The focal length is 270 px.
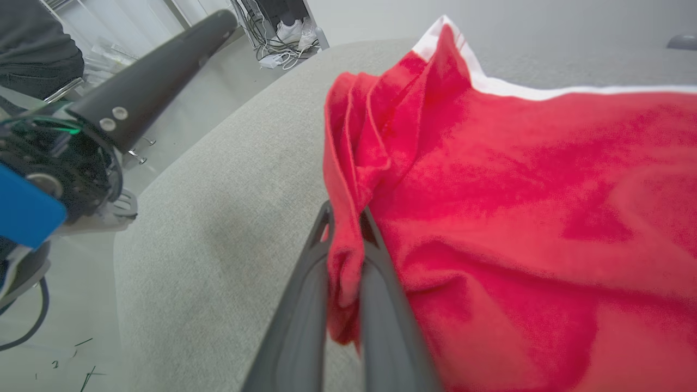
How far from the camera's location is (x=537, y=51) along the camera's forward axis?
0.822 feet

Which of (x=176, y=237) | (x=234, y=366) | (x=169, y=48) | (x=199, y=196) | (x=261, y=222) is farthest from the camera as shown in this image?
(x=199, y=196)

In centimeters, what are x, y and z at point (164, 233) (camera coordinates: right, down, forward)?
(-17.0, 3.9, 24.5)

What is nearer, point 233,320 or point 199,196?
point 233,320

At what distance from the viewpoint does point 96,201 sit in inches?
4.04

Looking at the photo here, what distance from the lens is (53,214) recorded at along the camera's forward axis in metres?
0.088

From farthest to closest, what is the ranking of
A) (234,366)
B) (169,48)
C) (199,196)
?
(199,196), (234,366), (169,48)

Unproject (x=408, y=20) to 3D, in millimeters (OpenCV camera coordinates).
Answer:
(150, -413, 633)

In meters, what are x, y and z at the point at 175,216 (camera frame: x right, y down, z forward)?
(-0.167, 0.024, 0.256)

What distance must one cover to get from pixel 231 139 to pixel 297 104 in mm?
89

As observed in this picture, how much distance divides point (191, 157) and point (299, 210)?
209 mm

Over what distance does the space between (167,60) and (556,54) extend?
31.0 cm

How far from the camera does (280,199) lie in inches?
8.47

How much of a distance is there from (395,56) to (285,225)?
0.256 meters

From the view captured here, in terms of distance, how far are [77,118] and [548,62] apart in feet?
1.075

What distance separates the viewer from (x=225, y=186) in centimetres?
25.5

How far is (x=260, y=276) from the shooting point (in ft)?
0.576

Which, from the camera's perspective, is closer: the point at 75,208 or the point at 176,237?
the point at 75,208

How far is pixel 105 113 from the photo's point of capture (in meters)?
0.099

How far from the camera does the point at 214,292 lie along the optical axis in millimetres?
183

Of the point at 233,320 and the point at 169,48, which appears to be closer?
the point at 169,48

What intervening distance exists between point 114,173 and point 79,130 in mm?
21

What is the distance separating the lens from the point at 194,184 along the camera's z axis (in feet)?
0.916
